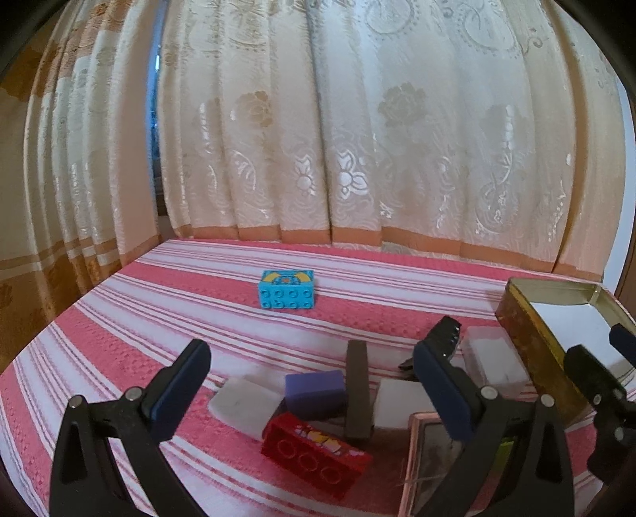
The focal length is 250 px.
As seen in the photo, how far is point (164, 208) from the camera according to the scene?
1.674ft

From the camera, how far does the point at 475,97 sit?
0.26 m

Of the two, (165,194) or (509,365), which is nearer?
(509,365)

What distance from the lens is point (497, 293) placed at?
0.972 ft

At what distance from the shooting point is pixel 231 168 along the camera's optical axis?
413 mm

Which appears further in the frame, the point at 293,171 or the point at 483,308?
the point at 293,171

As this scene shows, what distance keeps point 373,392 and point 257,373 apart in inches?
3.98

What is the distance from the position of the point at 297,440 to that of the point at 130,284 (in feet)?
1.24

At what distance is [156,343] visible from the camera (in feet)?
0.73

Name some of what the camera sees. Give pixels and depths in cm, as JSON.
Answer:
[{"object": "dark brown bar", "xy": [357, 389], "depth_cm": 15.7}, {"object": "cream curtain", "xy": [357, 139], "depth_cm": 32.7}, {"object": "red brick", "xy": [314, 449], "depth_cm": 10.9}, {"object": "purple block", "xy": [315, 391], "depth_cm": 14.3}, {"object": "bench", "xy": [119, 317], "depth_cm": 25.5}, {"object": "blue brick", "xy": [286, 290], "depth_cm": 27.5}]

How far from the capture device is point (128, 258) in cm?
41.0

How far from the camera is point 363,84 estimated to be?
296mm

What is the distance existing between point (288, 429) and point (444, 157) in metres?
0.40

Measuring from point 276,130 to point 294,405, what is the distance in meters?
0.39

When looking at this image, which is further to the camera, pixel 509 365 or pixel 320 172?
pixel 320 172

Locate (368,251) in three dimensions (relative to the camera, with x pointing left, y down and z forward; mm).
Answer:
(-103, -38, 431)

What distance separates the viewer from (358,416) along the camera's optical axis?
0.14 m

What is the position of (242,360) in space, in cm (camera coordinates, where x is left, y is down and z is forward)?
(6.5, 8.3, 21.3)
